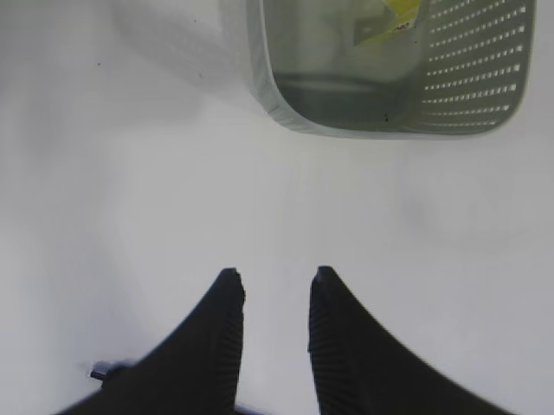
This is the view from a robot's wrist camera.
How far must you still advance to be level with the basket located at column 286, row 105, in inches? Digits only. 4.3
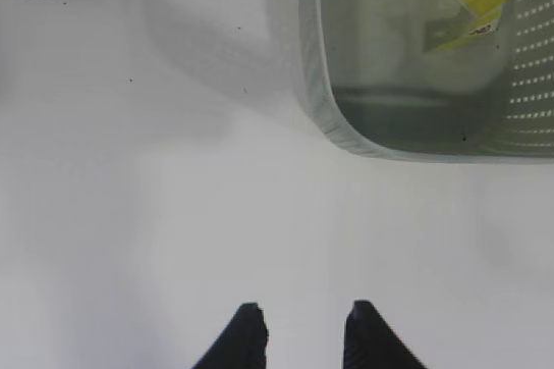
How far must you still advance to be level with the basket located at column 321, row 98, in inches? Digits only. 5.2
